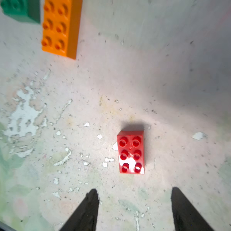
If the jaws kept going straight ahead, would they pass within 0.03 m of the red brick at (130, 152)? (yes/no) yes
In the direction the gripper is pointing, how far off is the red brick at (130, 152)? 58 mm
